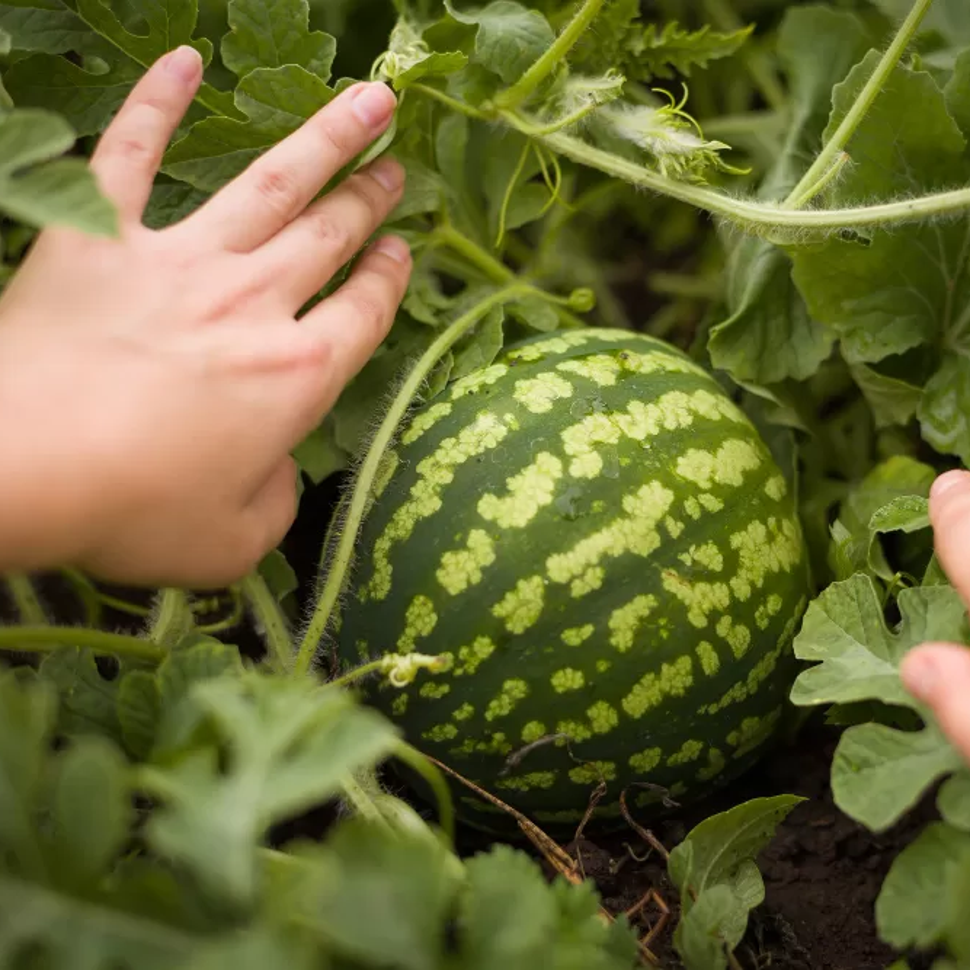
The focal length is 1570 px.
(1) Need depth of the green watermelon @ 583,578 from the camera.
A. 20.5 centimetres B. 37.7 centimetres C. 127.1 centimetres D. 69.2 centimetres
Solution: B
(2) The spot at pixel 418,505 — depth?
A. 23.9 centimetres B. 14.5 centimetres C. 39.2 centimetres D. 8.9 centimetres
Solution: C
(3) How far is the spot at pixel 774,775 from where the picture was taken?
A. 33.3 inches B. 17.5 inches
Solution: B
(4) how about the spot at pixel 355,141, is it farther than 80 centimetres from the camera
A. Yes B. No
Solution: B
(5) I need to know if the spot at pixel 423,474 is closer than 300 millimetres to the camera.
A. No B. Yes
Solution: A
